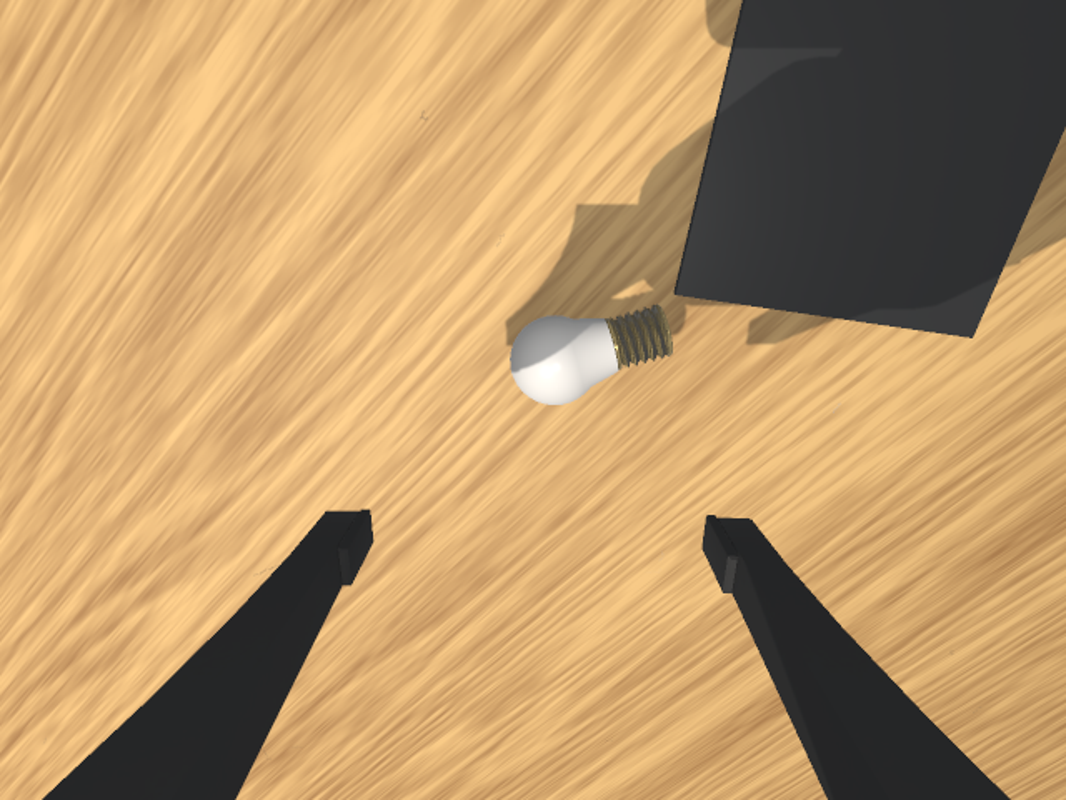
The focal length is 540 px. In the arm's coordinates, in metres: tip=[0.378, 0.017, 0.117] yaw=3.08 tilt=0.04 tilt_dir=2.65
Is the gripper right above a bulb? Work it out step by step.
Bulb: pixel (583, 352)
Going straight down, the gripper lands at: (529, 390)
Error right in the picture ≈ 0.016 m
Error up in the picture ≈ 0.020 m
Picture right, in the arm's axes = (cos(yaw), sin(yaw)) = (cos(3.08), sin(3.08)) = (-0.998, 0.062)
Picture up, in the arm's axes = (-sin(yaw), cos(yaw)) = (-0.062, -0.998)
Move = error right * picture right + error up * picture up = 0.016 * (-0.998, 0.062) + 0.020 * (-0.062, -0.998) = (-0.017, -0.019) m
Target = tip + move = (0.378, 0.017) + (-0.017, -0.019) = (0.361, -0.002) m
Length of the move = sqrt((-0.017)^2 + (-0.019)^2) = 0.025 m
Lined up (within 0.02 m)? 0.025 >= 0.02, so no
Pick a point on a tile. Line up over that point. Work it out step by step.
Tile: pixel (876, 157)
Going straight down, the gripper lands at: (529, 390)
Error right in the picture ≈ 0.102 m
Error up in the picture ≈ 0.074 m
Picture right, in the arm's axes = (cos(yaw), sin(yaw)) = (cos(3.08), sin(3.08)) = (-0.998, 0.062)
Picture up, in the arm's axes = (-sin(yaw), cos(yaw)) = (-0.062, -0.998)
Move = error right * picture right + error up * picture up = 0.102 * (-0.998, 0.062) + 0.074 * (-0.062, -0.998) = (-0.106, -0.068) m
Target = tip + move = (0.378, 0.017) + (-0.106, -0.068) = (0.272, -0.051) m
Length of the move = sqrt((-0.106)^2 + (-0.068)^2) = 0.126 m
Lined up before the move (within 0.02 m)? 0.126 >= 0.02, so no
